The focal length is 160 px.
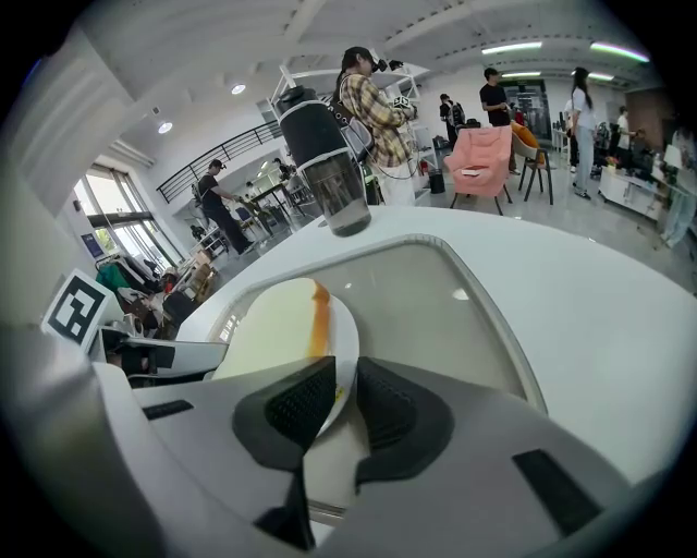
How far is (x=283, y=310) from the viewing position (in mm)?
138

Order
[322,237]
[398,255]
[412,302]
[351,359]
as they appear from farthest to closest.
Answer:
[322,237]
[398,255]
[412,302]
[351,359]

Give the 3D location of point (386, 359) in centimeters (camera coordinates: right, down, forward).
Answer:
(2.8, 6.1, 11.1)

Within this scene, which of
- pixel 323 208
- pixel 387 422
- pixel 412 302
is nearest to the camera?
pixel 387 422

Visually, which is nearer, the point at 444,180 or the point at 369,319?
the point at 369,319

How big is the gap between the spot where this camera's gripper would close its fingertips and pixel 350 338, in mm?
16

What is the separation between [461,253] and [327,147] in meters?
0.226

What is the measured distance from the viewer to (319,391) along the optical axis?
3.32 inches

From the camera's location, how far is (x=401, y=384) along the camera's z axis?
6.7 centimetres

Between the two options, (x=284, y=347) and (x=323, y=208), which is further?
(x=323, y=208)

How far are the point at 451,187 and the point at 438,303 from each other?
2.737 metres

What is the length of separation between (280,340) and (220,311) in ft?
0.888

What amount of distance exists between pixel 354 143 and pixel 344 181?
841 millimetres

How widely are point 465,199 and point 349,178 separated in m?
2.150

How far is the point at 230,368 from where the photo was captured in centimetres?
11.8

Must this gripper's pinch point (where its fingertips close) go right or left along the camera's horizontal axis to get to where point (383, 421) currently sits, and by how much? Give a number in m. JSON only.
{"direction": "right", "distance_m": 0.027}

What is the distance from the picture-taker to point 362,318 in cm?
14.8

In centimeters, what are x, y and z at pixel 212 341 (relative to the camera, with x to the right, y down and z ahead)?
(-21.6, 10.5, 21.0)

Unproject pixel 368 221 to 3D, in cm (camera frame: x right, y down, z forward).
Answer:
(3.8, -9.9, 28.8)

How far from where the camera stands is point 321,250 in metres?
0.295

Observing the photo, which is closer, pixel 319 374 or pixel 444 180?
pixel 319 374

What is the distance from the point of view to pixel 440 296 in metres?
0.130

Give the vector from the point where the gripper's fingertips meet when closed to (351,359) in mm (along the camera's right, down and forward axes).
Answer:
(10, 6, 4)

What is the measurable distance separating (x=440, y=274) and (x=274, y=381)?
0.516ft

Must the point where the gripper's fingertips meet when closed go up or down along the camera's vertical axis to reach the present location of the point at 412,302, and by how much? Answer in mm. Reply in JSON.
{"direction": "up", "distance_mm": 30}

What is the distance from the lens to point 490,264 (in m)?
0.132

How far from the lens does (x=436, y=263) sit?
0.160 metres
